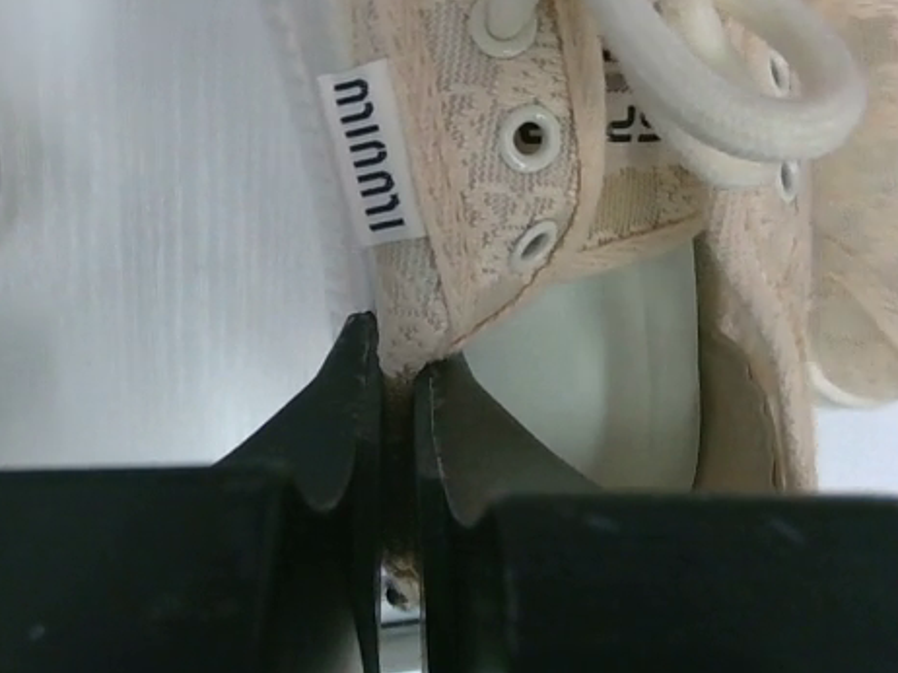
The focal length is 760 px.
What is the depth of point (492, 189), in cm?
11.0
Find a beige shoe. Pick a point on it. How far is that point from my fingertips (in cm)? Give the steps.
Where the fingertips would meet: pixel (401, 336), depth: about 14.9 cm
Beige shoe: pixel (506, 168), depth: about 10.9 cm
Ahead = object depth - fingertip depth = 10.9 - 14.9 = -4.0 cm
Right of the fingertips: about 1.5 cm
Down from the fingertips: about -2.9 cm
Distance = sqrt(ahead^2 + right^2 + down^2) = sqrt((-4.0)^2 + 1.5^2 + (-2.9)^2) = 5.2 cm
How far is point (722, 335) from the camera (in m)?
0.126
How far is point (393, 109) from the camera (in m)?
0.108
